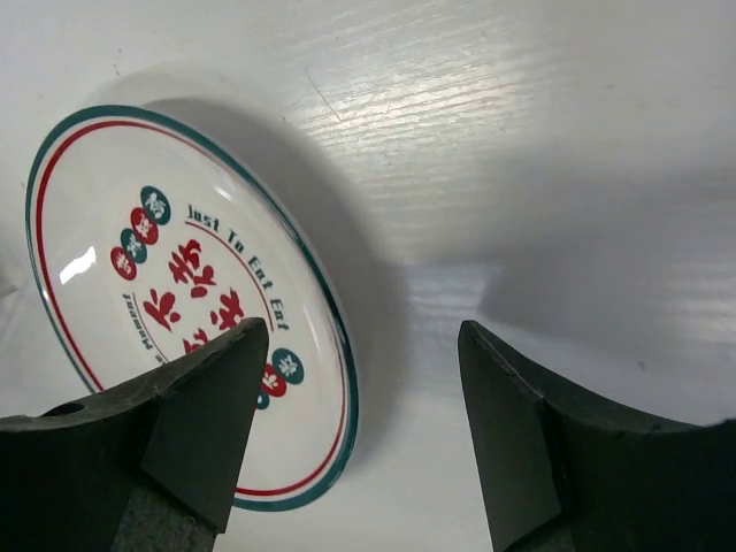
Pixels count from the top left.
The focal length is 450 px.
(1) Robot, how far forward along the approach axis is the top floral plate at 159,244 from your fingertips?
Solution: 6.2 cm
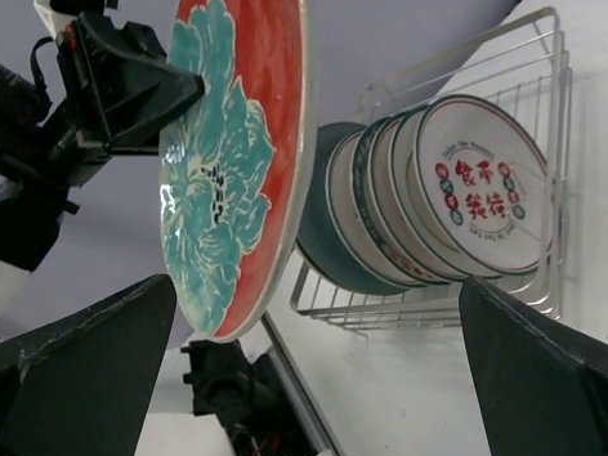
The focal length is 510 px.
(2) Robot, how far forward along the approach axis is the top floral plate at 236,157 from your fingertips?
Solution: 11.9 cm
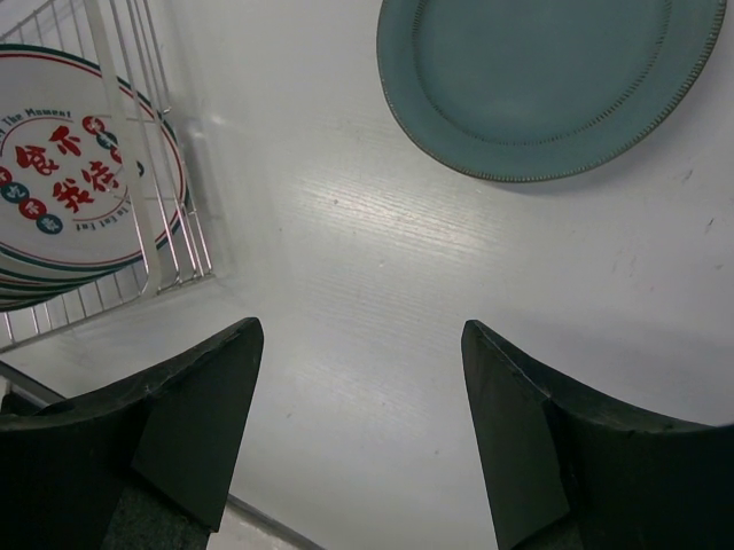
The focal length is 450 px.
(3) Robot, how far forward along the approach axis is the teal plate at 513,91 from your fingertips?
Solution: 23.1 cm
